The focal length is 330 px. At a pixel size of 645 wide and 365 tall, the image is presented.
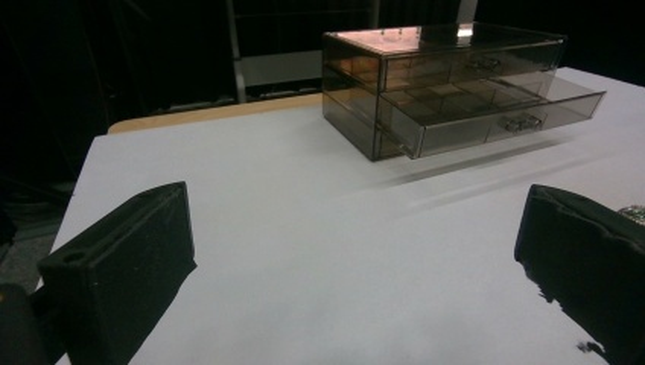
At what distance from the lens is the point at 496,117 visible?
11.42 inches

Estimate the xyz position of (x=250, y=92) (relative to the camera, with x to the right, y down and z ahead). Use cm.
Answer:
(-38.1, -48.5, 177.3)

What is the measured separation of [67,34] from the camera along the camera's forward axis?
1.015m

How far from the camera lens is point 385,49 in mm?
307

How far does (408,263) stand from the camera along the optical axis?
228mm

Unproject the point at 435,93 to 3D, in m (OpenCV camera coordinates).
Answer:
(0.115, -0.089, 0.330)

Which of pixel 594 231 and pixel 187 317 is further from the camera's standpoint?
pixel 187 317

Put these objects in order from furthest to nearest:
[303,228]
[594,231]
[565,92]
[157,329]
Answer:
1. [565,92]
2. [303,228]
3. [157,329]
4. [594,231]

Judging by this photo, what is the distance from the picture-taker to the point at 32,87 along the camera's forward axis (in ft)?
3.407

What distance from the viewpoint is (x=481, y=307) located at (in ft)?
0.649

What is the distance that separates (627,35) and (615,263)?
1245mm

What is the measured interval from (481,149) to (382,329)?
10.12 inches

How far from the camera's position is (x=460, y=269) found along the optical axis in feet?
0.729

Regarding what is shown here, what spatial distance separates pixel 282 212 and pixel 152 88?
4.934ft

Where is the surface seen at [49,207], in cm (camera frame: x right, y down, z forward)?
(-109.7, 10.4, 131.9)

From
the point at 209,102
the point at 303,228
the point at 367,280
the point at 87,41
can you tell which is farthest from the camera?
the point at 209,102

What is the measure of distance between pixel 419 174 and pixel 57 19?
1.218m

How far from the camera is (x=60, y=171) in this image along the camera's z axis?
4.080 feet

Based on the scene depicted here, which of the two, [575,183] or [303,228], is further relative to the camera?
[575,183]

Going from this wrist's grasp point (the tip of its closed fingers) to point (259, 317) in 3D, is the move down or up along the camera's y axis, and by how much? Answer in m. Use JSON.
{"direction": "down", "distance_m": 0.073}

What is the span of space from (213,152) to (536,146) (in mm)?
362

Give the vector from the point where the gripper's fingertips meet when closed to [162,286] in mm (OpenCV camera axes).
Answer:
(-47, 17, -38)

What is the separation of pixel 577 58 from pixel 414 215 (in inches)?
44.23

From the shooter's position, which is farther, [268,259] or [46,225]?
[46,225]

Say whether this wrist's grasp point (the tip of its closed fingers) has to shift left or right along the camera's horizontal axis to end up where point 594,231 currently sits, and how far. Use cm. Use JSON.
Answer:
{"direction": "right", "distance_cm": 4.3}

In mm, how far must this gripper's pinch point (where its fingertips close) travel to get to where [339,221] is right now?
155

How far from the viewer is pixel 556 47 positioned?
1.186 ft
